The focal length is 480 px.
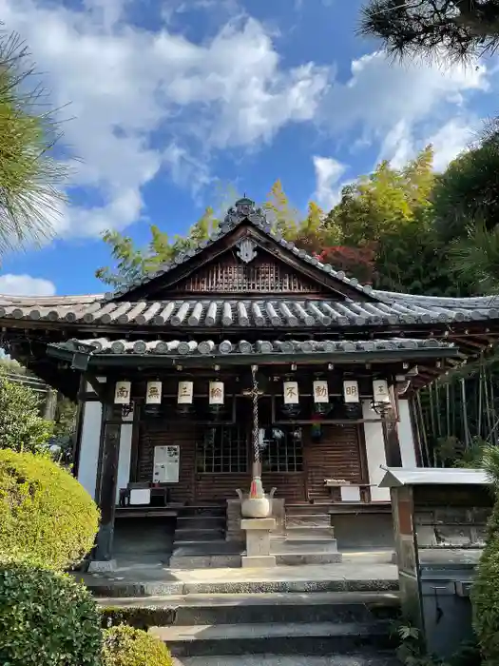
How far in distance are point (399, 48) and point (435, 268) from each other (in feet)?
47.2

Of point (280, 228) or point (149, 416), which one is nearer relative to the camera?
point (149, 416)

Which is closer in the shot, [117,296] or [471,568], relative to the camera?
[471,568]

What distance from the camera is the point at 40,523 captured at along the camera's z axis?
437cm

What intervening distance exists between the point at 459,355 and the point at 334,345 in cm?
235

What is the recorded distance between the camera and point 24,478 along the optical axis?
447 centimetres

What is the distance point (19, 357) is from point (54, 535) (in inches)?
210

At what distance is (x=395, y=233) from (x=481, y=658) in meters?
16.4

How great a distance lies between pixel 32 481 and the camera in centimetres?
451

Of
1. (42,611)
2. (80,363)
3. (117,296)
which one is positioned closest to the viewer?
(42,611)

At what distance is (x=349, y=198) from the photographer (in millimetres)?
20547

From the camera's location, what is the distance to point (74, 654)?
320 cm

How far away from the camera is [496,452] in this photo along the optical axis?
3.61 meters

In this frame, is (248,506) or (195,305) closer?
(248,506)

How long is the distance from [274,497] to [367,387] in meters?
2.61

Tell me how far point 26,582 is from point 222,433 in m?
5.71

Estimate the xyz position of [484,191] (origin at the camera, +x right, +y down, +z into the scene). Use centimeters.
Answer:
(184, -111, 375)

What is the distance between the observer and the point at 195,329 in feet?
27.9

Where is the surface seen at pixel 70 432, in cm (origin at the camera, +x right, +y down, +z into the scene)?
(-876, 487, 2344)

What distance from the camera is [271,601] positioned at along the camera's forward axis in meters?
5.11

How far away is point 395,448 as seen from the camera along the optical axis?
7.51 metres

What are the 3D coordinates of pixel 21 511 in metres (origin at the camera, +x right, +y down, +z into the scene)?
(-2.06, 1.61, 4.32)

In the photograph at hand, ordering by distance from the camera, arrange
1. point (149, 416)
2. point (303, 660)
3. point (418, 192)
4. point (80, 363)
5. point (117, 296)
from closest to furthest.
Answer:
1. point (303, 660)
2. point (80, 363)
3. point (149, 416)
4. point (117, 296)
5. point (418, 192)
